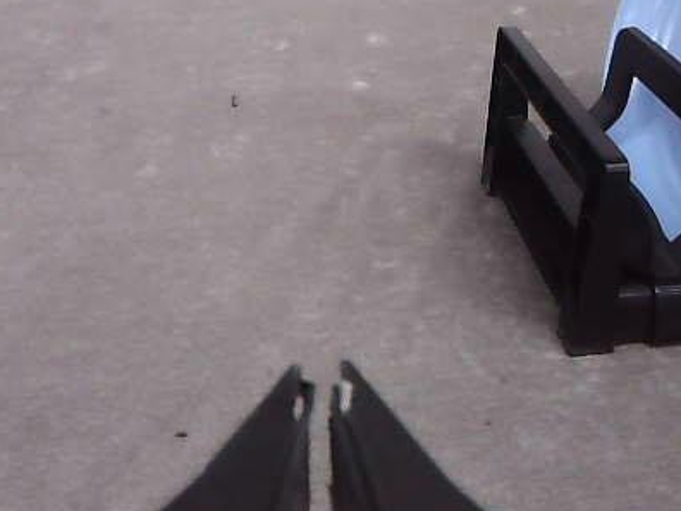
**Question:** Depth-wise, the spot at x=475, y=71 or the black rack at x=599, y=219: which comes first?
**Answer:** The black rack at x=599, y=219

**Question:** Depth-wise, the spot at x=563, y=221 or the spot at x=334, y=64: which comes first?
**Answer:** The spot at x=563, y=221

**Question:** Depth-wise, the spot at x=303, y=2 or the spot at x=563, y=506: which comes first?
**Answer:** The spot at x=563, y=506

